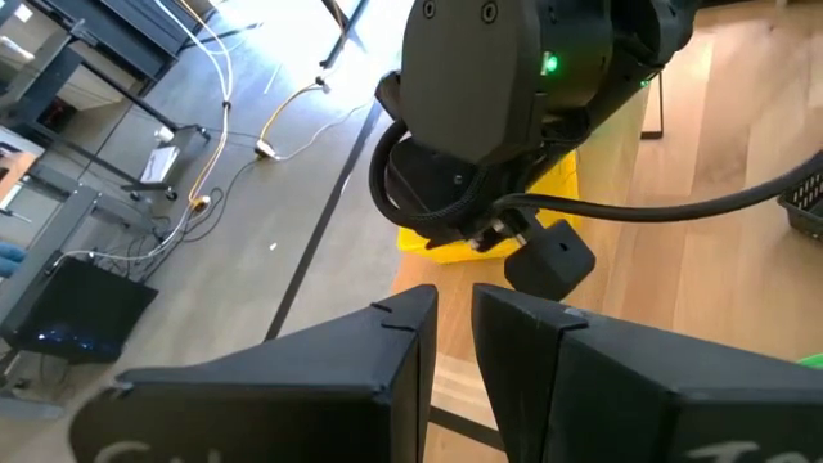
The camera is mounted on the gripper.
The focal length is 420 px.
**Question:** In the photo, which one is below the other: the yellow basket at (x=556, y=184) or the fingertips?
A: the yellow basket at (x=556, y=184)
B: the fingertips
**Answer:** B

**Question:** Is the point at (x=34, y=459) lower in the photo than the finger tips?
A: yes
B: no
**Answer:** A

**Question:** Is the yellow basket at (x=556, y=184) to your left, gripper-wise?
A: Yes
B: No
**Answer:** B

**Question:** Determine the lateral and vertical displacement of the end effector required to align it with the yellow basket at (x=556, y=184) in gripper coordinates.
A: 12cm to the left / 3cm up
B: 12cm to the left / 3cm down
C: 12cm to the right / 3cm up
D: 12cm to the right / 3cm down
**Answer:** D

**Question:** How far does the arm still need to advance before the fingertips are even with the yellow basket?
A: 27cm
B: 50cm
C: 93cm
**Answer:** A

